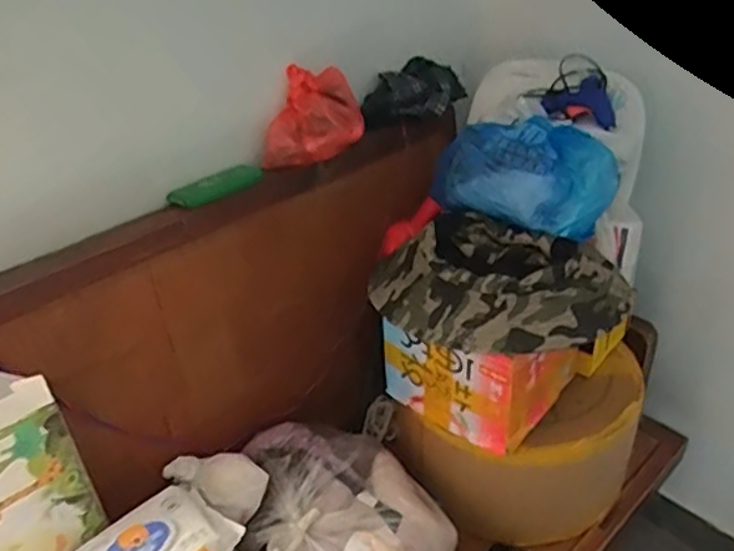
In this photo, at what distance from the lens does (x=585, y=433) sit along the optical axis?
3.434 feet

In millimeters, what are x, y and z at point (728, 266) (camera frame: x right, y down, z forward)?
(768, -20, 1472)

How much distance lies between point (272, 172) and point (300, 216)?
0.086 metres

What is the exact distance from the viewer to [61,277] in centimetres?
87.7

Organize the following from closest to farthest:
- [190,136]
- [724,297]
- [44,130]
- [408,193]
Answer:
1. [44,130]
2. [190,136]
3. [408,193]
4. [724,297]

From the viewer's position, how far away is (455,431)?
3.433 feet

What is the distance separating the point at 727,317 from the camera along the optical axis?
1493 mm

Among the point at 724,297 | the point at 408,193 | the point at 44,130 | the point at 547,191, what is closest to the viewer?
the point at 44,130

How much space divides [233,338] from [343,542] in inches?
13.57

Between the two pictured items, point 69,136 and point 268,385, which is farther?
point 268,385

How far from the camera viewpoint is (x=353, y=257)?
1.201m

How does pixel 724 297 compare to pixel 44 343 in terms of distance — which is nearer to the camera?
pixel 44 343

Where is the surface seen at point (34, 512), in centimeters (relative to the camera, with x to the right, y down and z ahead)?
(-40.7, 29.0, 84.7)

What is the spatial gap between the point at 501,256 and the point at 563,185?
0.429 feet

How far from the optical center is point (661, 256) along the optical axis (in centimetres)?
154.2

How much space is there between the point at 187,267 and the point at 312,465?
0.350m

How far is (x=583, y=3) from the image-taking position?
133.3 cm

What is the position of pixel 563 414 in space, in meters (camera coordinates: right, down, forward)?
(0.305, 0.216, 1.074)

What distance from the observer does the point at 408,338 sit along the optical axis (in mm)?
1023

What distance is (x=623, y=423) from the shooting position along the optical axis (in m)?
1.062

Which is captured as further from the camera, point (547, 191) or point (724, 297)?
point (724, 297)

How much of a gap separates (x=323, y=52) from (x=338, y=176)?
0.252 meters

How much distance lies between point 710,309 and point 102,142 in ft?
4.176
